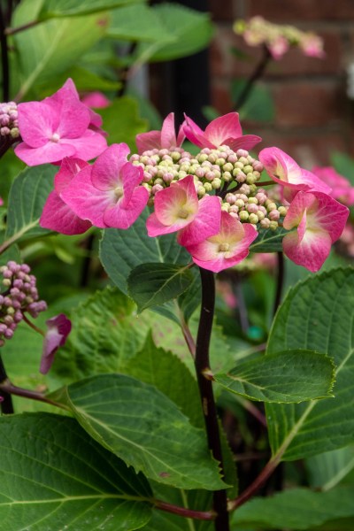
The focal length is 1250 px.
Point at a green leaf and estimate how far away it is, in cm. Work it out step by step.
Position in the image: (142, 429)
Opposite edges: (70, 385), (226, 486)
Size in pixels = √((226 − 70)² + (486 − 385)²) = 186 px
Physical size ≈ 8.7 cm
Distance from the camera = focal length × physical size / size in pixels = 1250 × 8.7 / 186 = 58.5 cm
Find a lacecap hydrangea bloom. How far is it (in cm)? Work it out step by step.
Position in the image: (202, 195)
Opposite edges: (56, 179), (348, 211)
Size in pixels = √((348 − 56)² + (211 − 179)²) = 294 px
Physical size ≈ 12.4 cm
Distance from the camera = focal length × physical size / size in pixels = 1250 × 12.4 / 294 = 52.7 cm
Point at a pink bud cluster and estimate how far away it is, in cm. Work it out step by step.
Position in the image: (279, 37)
Opposite edges: (234, 26), (322, 49)
Size in pixels = √((322 − 234)² + (49 − 26)²) = 91 px
Physical size ≈ 8.9 cm
Distance from the camera = focal length × physical size / size in pixels = 1250 × 8.9 / 91 = 122.3 cm
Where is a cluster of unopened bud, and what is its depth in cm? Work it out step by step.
Position in the image: (215, 180)
Opposite edges: (135, 154), (286, 207)
Size in pixels = √((286 − 135)² + (207 − 154)²) = 160 px
Physical size ≈ 6.8 cm
Distance from the camera = focal length × physical size / size in pixels = 1250 × 6.8 / 160 = 53.1 cm
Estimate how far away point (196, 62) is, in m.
1.427
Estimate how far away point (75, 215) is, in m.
0.542
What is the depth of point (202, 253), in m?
0.514
